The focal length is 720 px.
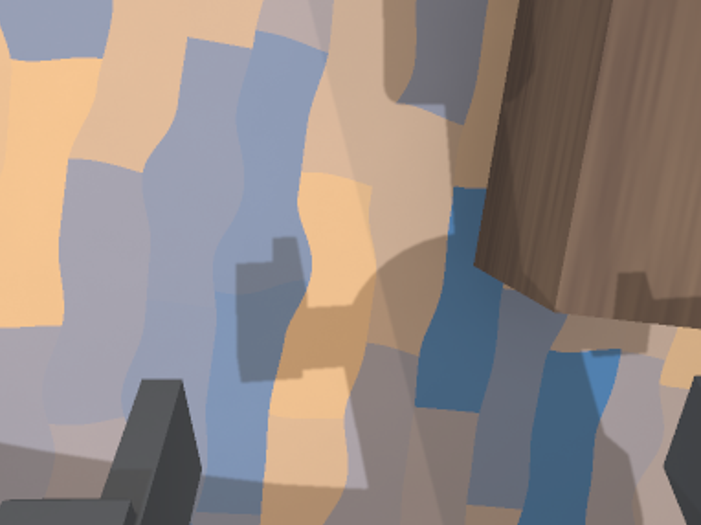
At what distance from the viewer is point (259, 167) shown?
212 millimetres

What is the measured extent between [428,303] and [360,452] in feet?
0.173

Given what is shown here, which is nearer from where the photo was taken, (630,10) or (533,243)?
(630,10)

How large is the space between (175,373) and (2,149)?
0.263ft

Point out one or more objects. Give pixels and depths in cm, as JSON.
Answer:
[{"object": "block", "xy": [630, 94], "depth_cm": 16.3}]

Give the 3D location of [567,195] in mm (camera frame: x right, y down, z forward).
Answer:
(52, -16, 169)

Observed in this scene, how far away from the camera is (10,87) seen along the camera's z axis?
0.647 feet

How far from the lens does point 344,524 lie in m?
0.236

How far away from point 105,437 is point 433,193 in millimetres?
124

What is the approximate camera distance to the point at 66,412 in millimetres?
216

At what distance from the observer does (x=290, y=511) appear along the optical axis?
0.233 m

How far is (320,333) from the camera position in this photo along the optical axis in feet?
0.734

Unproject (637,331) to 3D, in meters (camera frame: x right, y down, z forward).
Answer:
(0.096, 0.023, 0.241)

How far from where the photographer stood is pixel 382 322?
22.6cm

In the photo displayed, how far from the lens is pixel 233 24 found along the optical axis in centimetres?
20.3

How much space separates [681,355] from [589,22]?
13.0 cm
